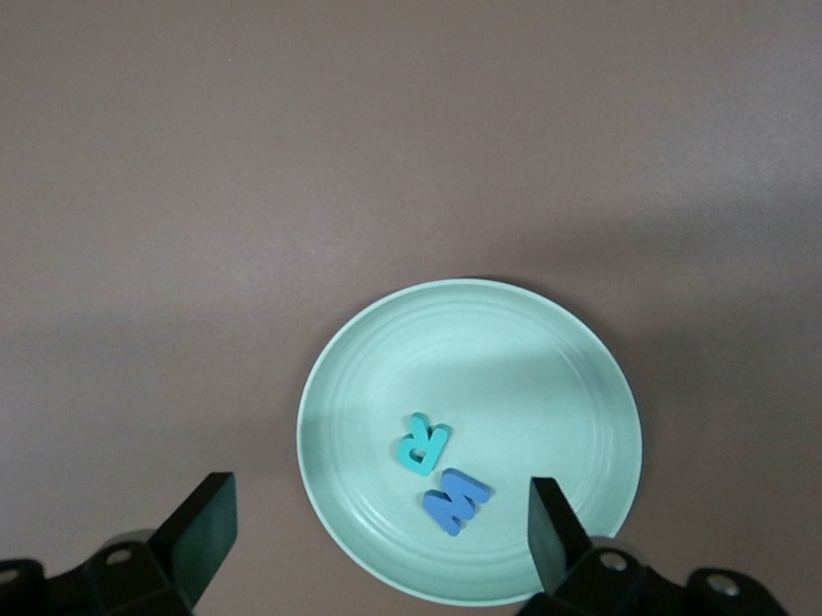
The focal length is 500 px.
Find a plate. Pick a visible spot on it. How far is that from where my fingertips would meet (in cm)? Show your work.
Where the fingertips would meet: at (383, 501), depth ≈ 16.4 cm
Plate: at (483, 358), depth ≈ 30.0 cm
Ahead = object depth − fingertip depth = 30.0 − 16.4 = 13.6 cm
Right of the fingertips ≈ 5.2 cm
Down from the fingertips ≈ -3.5 cm
Total distance = √(ahead² + right² + down²) = √(13.6² + 5.2² + (-3.5)²) = 15.0 cm
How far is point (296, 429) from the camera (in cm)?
32.9
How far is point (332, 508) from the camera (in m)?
0.312
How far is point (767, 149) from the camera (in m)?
0.273
